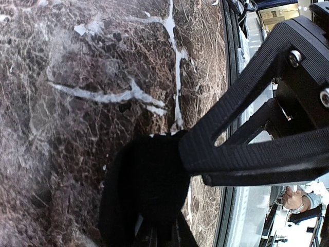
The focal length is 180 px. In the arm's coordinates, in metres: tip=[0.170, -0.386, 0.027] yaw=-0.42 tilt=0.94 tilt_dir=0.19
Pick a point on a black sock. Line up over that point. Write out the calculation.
Black sock: at (146, 185)
Where the gripper would land: (148, 211)
Offset right in the picture ~ -0.017 m
Offset up in the picture ~ 0.025 m
Picture right, in the arm's axes = (cos(yaw), sin(yaw)) = (cos(-0.42), sin(-0.42)) = (0.913, -0.408)
Picture up, in the arm's axes = (-sin(yaw), cos(yaw)) = (0.408, 0.913)
Move = offset right * picture right + offset up * picture up = -0.017 * (0.913, -0.408) + 0.025 * (0.408, 0.913) = (-0.005, 0.030) m
Goal = tip + move = (0.170, -0.386) + (-0.005, 0.030) = (0.165, -0.356) m
Length of the move = sqrt((-0.005)**2 + 0.030**2) = 0.030 m
Lined up to begin with (within 0.02 m)? 0.030 >= 0.02, so no
